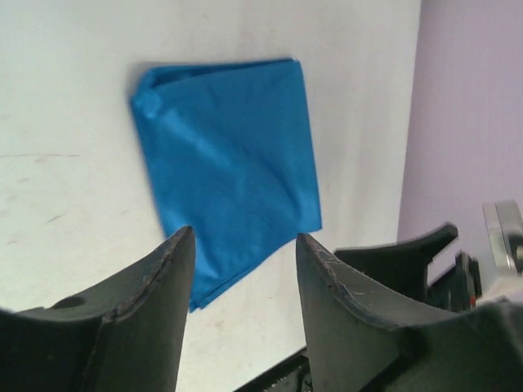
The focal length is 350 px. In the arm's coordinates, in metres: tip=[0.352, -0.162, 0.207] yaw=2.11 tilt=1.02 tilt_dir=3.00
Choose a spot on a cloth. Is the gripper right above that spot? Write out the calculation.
Cloth: at (221, 118)
Going straight down, the gripper lands at: (72, 193)
Gap right in the picture ≈ 0.159 m
Gap up in the picture ≈ 0.066 m
Picture right, in the arm's axes = (cos(yaw), sin(yaw)) = (cos(2.11), sin(2.11)) = (-0.513, 0.858)
Picture up, in the arm's axes = (-sin(yaw), cos(yaw)) = (-0.858, -0.513)
Move = gap right · picture right + gap up · picture up = 0.159 · (-0.513, 0.858) + 0.066 · (-0.858, -0.513) = (-0.138, 0.103) m
Goal = tip + move = (0.352, -0.162) + (-0.138, 0.103) = (0.214, -0.059) m
Length of the move = √((-0.138)² + 0.103²) = 0.172 m
Lined up (within 0.02 m)? 0.172 ≥ 0.02, so no
